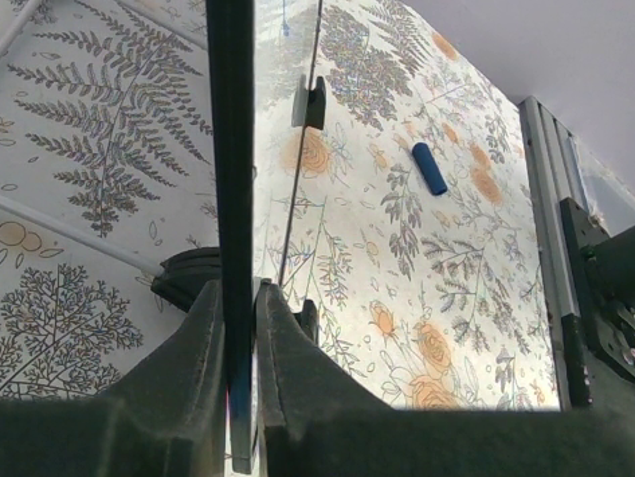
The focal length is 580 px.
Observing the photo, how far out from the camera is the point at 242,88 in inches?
3.20

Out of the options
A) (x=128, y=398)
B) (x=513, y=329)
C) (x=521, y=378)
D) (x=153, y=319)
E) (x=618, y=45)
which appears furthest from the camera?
(x=618, y=45)

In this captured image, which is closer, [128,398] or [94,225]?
[128,398]

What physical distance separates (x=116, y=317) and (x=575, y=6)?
0.671 m

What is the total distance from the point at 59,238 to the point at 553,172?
0.556m

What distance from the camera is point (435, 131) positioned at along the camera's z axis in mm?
509

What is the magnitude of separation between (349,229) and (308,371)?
257 mm

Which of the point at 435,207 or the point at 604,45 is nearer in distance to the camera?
the point at 435,207

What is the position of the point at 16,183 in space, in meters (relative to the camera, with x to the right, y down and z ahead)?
(-0.116, -0.021, 0.211)

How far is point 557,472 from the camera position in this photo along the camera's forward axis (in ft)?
0.110

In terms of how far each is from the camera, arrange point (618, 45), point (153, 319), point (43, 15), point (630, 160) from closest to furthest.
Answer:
point (153, 319) → point (43, 15) → point (618, 45) → point (630, 160)

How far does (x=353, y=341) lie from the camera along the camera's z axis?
29.4 centimetres

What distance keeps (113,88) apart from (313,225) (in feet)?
0.421

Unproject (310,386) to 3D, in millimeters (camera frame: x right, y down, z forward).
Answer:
(-1, 21, 83)

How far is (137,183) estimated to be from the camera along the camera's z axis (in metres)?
0.252

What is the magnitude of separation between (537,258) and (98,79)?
1.252 feet

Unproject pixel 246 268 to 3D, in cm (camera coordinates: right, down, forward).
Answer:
(-1.3, 0.5, 10.3)

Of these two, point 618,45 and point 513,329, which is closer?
point 513,329

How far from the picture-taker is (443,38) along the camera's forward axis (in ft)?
2.208

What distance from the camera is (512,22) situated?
27.84 inches

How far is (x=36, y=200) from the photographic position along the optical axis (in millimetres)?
213

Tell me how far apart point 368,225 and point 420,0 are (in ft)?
1.493

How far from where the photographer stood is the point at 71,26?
0.277 meters
